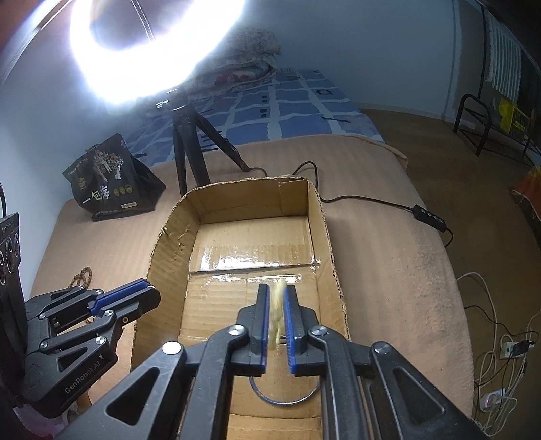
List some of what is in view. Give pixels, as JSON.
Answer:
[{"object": "yellow bracelet", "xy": [277, 311]}]

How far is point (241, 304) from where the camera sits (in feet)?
0.705

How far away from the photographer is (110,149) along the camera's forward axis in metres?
0.256

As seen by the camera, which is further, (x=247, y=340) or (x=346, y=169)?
(x=346, y=169)

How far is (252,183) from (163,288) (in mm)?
159

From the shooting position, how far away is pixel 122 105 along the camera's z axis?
67.7 centimetres

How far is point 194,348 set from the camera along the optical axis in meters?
0.069

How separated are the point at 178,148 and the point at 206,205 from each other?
0.341 feet

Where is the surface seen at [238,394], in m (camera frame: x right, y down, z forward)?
(-0.032, 0.152, 0.154)

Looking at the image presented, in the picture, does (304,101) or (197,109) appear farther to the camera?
(197,109)

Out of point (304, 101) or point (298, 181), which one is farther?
point (304, 101)

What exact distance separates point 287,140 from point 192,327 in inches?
15.18

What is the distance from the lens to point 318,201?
206mm

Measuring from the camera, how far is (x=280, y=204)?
26.5 centimetres

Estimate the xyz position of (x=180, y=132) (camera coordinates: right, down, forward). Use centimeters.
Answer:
(-11.8, -13.3, 22.5)

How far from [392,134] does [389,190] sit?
3.437 feet

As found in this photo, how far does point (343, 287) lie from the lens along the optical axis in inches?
8.40

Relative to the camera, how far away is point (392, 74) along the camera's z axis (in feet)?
3.230
